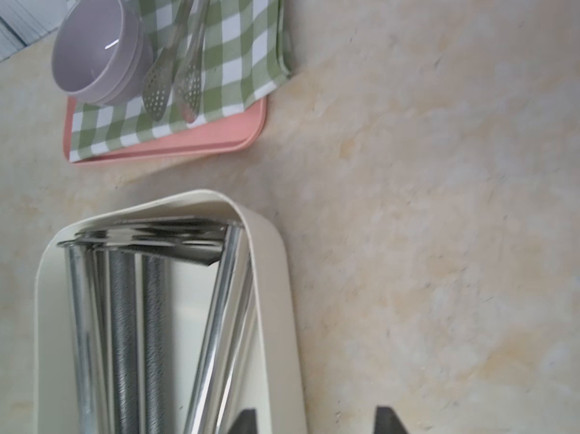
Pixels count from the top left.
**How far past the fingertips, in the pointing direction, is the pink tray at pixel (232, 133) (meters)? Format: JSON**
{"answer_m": 0.284}

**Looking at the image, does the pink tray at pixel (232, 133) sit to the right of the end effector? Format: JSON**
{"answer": false}

